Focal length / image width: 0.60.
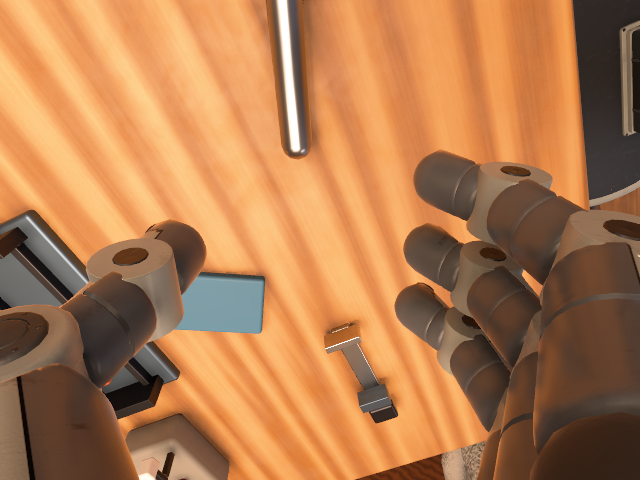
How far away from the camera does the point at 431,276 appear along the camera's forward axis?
15.0 centimetres

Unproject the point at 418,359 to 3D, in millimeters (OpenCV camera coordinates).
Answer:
(131, 159, 518)

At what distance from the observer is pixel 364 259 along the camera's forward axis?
435mm

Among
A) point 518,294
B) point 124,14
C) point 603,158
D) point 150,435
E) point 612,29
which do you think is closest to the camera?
point 518,294

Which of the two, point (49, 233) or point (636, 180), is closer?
point (49, 233)

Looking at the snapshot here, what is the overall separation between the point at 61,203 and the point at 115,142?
0.293 feet

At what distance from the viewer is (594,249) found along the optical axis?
8.0 centimetres

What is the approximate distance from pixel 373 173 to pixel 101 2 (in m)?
0.27

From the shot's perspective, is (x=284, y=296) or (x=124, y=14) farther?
(x=284, y=296)

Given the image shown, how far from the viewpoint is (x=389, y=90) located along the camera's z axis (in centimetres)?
34.8

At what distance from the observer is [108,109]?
0.34 meters

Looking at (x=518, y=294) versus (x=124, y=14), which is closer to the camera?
(x=518, y=294)

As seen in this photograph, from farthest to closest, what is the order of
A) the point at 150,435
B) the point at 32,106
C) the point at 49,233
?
the point at 150,435, the point at 49,233, the point at 32,106

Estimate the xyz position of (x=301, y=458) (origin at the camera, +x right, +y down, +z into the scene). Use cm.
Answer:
(-2.9, 34.4, 61.3)

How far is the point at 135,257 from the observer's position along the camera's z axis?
12.4cm

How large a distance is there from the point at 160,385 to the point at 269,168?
31.0 centimetres

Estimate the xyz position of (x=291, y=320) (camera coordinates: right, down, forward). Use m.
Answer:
(-0.035, 0.098, 0.473)

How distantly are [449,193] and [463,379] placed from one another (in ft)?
0.22

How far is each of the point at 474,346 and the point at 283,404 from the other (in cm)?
46.3

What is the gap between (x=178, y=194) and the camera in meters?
0.39

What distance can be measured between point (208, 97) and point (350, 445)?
535mm

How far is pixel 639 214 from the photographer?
1339 millimetres

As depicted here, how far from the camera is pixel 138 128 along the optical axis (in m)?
0.35
